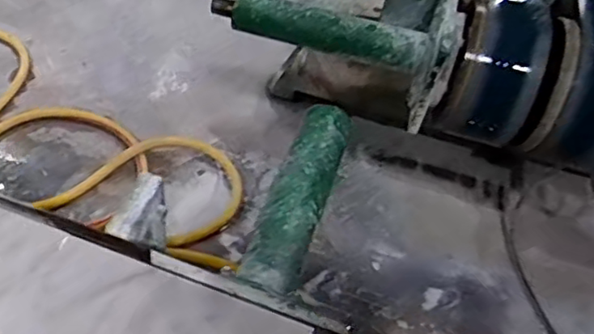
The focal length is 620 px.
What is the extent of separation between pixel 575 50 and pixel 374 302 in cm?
74.5

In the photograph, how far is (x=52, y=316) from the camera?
64.2 cm

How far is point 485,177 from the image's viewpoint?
77.87 inches

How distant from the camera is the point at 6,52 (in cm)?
195.2

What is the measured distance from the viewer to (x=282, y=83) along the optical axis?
2.015 meters

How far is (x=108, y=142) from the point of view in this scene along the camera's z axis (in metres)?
1.748

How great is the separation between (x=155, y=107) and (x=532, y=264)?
119.4 centimetres

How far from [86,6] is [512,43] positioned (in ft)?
4.932

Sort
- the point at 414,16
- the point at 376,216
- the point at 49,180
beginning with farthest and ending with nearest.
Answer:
the point at 376,216
the point at 49,180
the point at 414,16

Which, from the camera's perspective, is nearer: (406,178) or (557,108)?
(557,108)

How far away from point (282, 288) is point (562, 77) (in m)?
0.696

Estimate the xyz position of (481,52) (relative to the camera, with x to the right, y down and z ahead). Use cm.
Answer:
(35.3, -22.3, 126.0)

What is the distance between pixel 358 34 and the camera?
1298 mm

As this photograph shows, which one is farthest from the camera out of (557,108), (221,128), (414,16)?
(221,128)

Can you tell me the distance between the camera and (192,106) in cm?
202.9

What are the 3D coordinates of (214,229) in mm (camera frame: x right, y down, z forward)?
(-224, 165, 1647)

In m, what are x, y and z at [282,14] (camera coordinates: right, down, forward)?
(-0.033, -0.313, 1.266)

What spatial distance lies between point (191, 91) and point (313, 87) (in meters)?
0.410

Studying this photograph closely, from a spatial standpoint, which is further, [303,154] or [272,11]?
[272,11]

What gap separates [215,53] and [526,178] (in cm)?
110.5

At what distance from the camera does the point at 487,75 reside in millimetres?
1273

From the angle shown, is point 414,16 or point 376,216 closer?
point 414,16

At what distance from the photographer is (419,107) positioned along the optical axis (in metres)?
1.268
